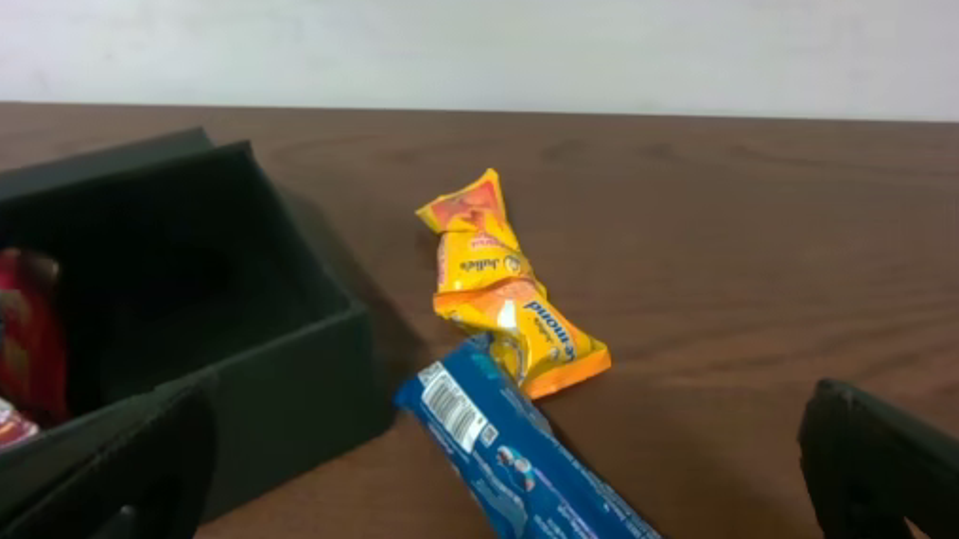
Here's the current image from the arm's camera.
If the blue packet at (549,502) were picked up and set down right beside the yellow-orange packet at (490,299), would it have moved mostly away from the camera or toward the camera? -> Away from the camera
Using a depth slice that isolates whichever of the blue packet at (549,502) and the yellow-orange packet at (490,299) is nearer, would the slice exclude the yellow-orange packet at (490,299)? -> Yes
